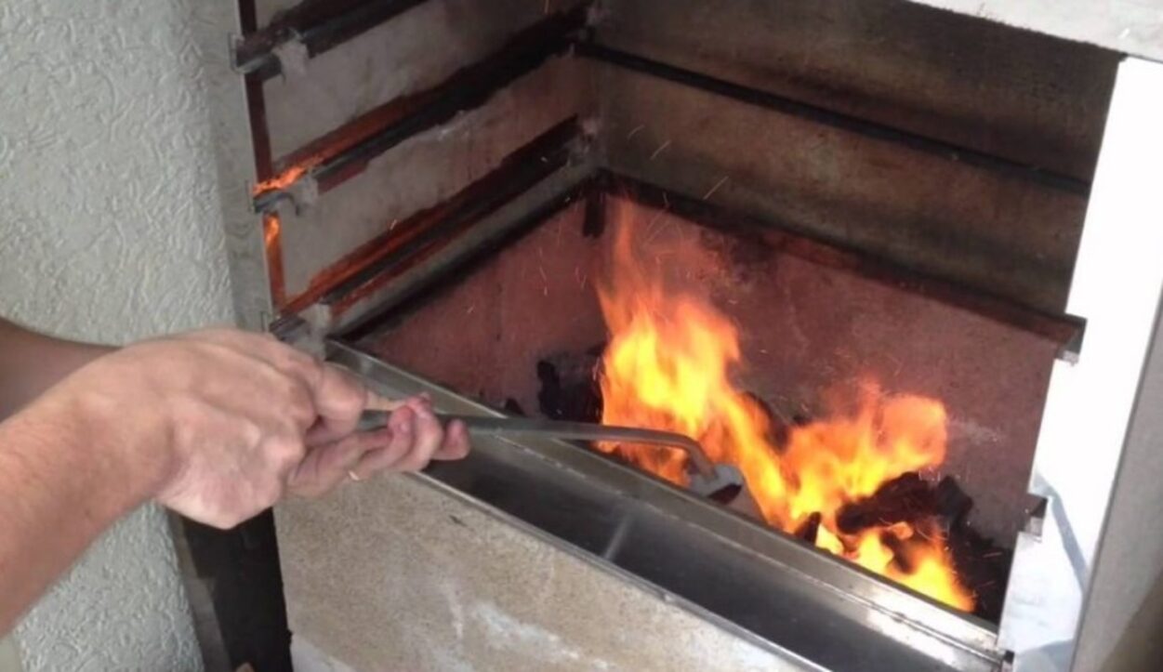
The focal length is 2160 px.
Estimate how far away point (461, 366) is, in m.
1.75
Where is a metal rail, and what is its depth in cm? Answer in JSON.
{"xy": [834, 117], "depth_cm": 171.5}
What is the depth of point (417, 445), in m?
1.34
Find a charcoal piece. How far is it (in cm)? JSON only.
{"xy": [890, 505], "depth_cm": 167.1}
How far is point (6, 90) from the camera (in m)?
1.39
